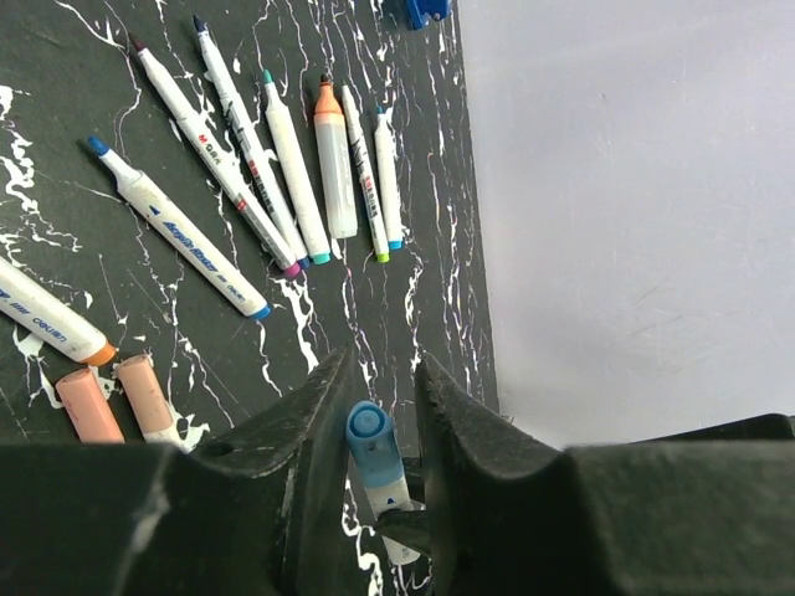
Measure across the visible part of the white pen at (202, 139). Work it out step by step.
Physical span ≈ 13.4 cm
Edges: (130, 35), (296, 273)
Span in pixels = √((296 - 130)² + (273 - 35)²) = 290 px
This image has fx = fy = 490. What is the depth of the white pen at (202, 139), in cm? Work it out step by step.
Distance from the camera = focal length × physical span / span in pixels = 490 × 13.4 / 290 = 22.6 cm
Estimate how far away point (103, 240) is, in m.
0.18
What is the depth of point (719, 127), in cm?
53.2
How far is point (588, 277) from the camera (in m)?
0.63
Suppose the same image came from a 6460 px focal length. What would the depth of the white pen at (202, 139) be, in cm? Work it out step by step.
Distance from the camera = focal length × physical span / span in pixels = 6460 × 13.4 / 290 = 298.5 cm
